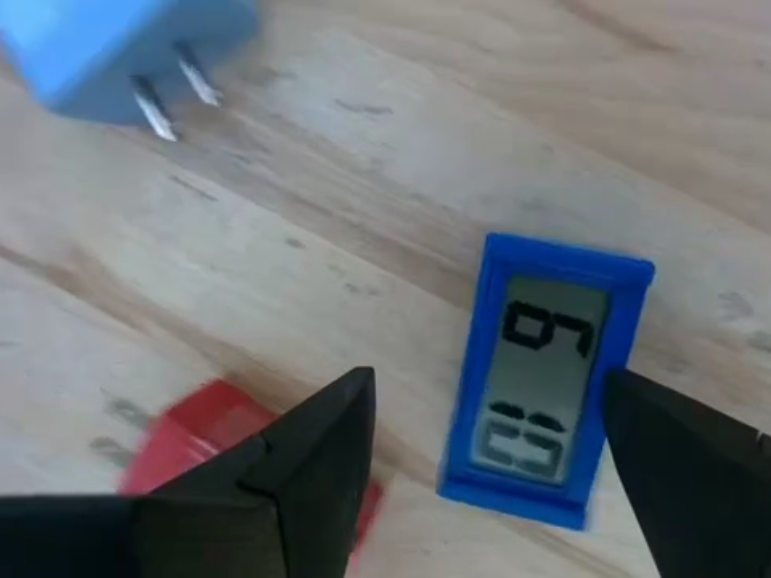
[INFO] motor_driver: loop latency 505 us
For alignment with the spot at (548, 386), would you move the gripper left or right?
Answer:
Right.
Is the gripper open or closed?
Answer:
It's open.
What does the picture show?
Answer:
A blue-framed digital display lies on a wooden surface near dark gripper fingers, with a light blue two-pronged plug and a red object also in view.
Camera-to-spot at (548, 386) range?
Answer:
113 mm.
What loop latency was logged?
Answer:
The logged loop latency was 505 us.
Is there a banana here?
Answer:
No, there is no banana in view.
